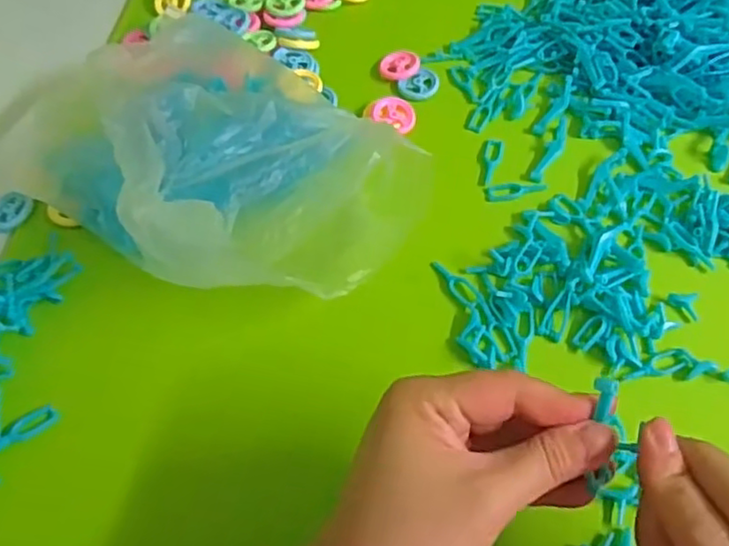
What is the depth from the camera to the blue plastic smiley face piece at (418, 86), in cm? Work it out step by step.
Edges: (399, 95), (435, 72)
Actual size parallel to the image plane ≈ 3.1 cm
Apparent size = √((435 - 399)² + (95 - 72)²) = 43 px
Focal length ≈ 670 px
Distance from the camera = focal length × actual size / apparent size = 670 × 3.1 / 43 = 48.3 cm
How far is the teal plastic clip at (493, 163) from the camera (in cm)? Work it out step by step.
Edges: (495, 139), (487, 186)
Actual size parallel to the image plane ≈ 3.2 cm
Apparent size = √((495 - 487)² + (186 - 139)²) = 48 px
Distance from the camera = focal length × actual size / apparent size = 670 × 3.2 / 48 = 44.7 cm
